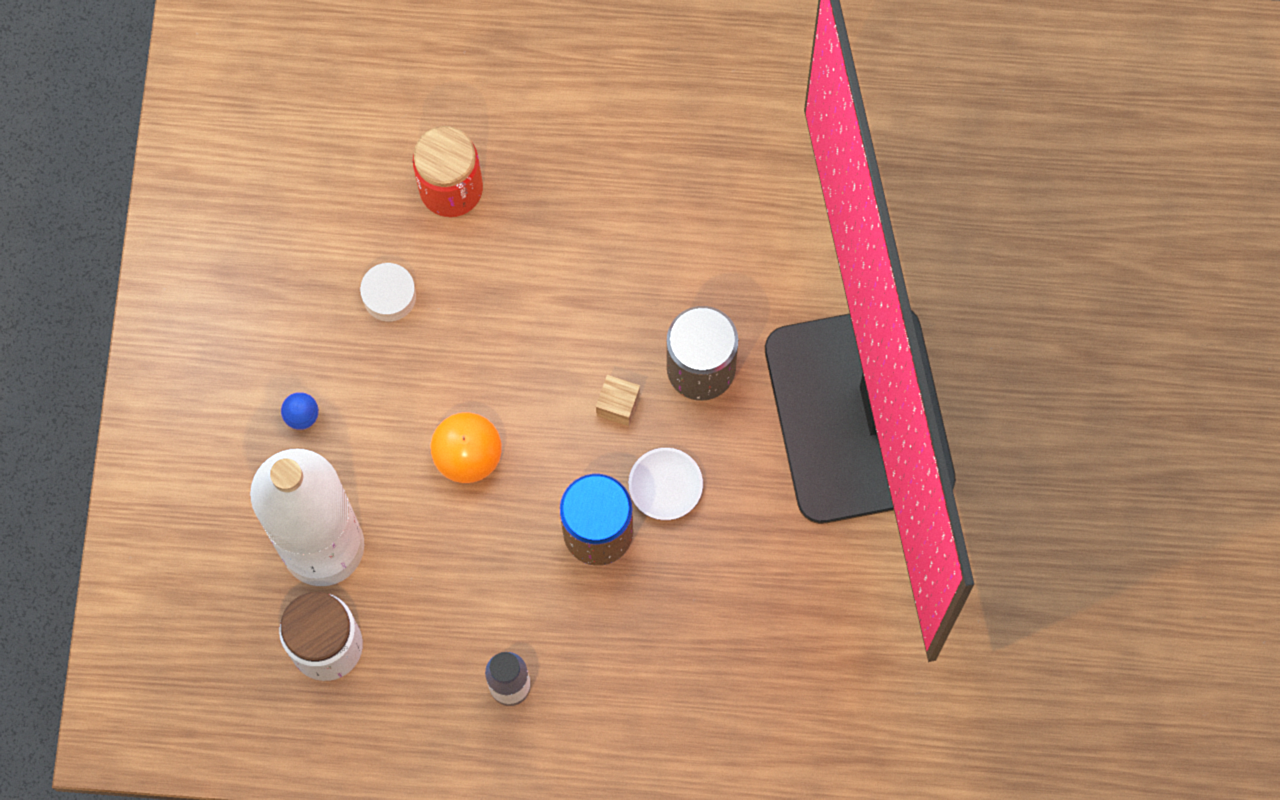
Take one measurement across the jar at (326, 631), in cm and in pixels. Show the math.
Actual size: about 7.4 cm
Opposite edges: (290, 656), (351, 615)
Size in the image = sqrt((351 - 290)^2 + (656 - 615)^2) = 73 px
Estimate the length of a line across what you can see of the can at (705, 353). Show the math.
Actual size: about 7.1 cm
Opposite edges: (667, 352), (736, 354)
Size in the image = sqrt((736 - 667)^2 + (354 - 352)^2) = 69 px
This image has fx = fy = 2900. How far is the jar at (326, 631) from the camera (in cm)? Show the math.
Depth = focal length * actual size / size in the image = 2900 * 7.4 / 73 = 294.0 cm
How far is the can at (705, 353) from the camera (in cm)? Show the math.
Depth = focal length * actual size / size in the image = 2900 * 7.1 / 69 = 298.4 cm
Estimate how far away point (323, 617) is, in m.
2.914
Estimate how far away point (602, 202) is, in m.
3.147
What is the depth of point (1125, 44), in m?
3.192
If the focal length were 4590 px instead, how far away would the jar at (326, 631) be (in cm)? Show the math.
Depth = focal length * actual size / size in the image = 4590 * 7.4 / 73 = 465.3 cm
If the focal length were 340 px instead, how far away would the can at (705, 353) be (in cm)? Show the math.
Depth = focal length * actual size / size in the image = 340 * 7.1 / 69 = 35.0 cm
